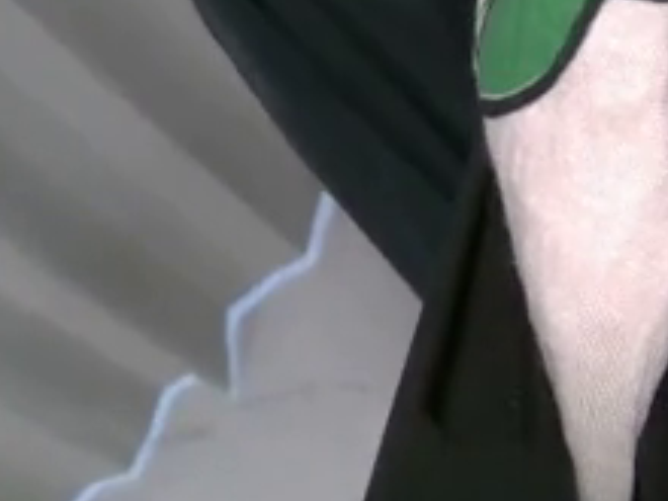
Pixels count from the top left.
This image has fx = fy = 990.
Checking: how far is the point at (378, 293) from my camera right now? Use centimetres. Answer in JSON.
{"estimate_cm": 150.4}
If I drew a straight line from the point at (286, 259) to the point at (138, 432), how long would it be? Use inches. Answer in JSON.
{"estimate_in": 13.5}
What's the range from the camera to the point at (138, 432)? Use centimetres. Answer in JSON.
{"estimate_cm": 158.2}
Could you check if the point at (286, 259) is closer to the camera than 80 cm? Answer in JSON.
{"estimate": false}
